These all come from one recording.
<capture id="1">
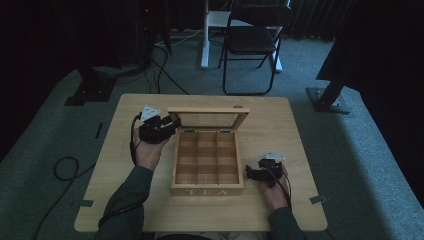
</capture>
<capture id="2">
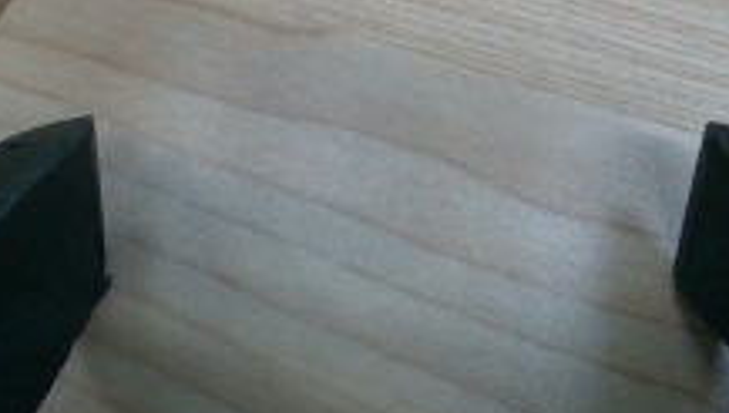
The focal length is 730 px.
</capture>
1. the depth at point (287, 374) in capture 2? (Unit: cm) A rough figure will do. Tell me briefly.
About 10cm from the camera.
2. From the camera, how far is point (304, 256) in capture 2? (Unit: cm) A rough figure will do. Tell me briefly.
Estimated at 11cm.
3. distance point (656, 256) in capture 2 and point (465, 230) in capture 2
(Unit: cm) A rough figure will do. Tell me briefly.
Straight line: 3cm.
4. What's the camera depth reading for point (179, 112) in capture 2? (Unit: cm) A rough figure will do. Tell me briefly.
It's about 11cm away.
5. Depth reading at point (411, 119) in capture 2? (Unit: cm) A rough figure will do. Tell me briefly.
11cm from the camera.
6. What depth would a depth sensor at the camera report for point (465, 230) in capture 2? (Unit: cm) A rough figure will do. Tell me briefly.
That's 11cm.
